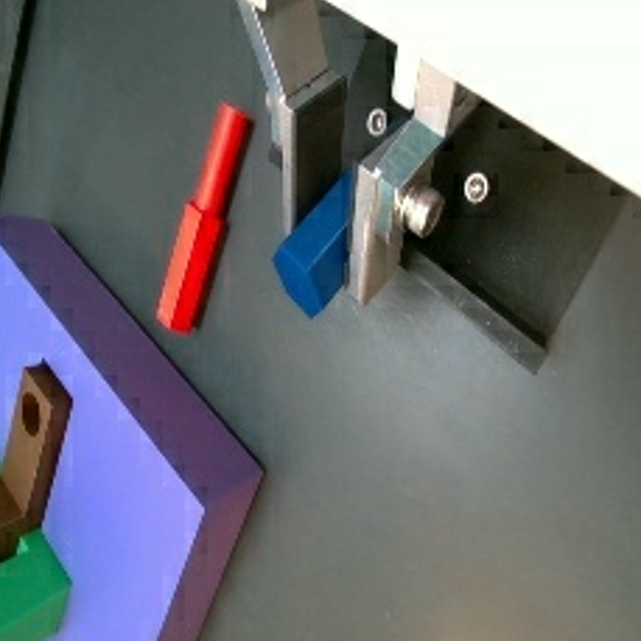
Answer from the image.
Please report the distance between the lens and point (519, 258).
About 0.182 meters from the camera.
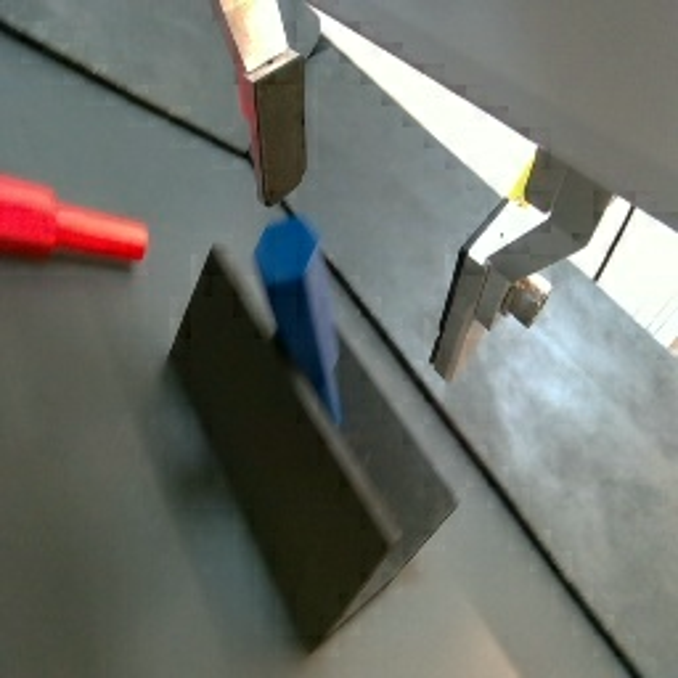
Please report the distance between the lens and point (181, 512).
About 0.150 meters from the camera.
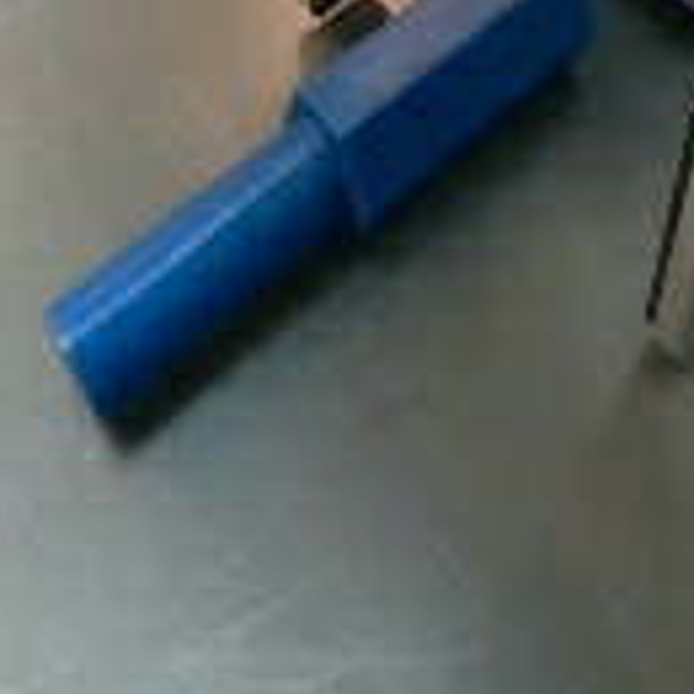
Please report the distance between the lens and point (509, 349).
About 0.132 meters from the camera.
